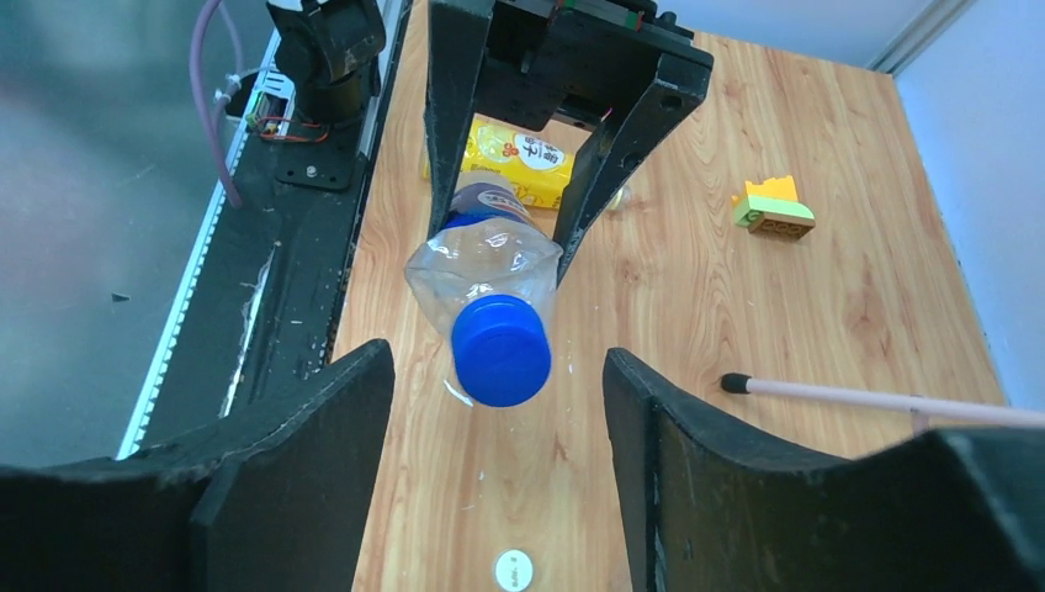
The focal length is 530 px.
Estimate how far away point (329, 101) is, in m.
0.507
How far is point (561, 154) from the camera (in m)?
0.529
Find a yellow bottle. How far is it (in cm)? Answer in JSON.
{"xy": [509, 153], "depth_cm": 51.0}
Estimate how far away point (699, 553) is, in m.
0.071
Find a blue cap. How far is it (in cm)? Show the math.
Location: (498, 339)
Endpoints: (490, 296), (512, 405)
Size in pixels = √((512 − 490)² + (405 − 296)²) = 111 px
True size ≈ 3.4 cm
Depth = focal length × true size / size in pixels = 530 × 3.4 / 111 = 16.2 cm
